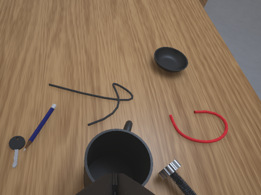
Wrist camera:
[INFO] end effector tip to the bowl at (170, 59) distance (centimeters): 39.8
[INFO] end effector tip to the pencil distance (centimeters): 21.1
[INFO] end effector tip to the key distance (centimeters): 21.1
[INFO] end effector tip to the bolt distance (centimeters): 17.0
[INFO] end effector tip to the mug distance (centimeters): 15.2
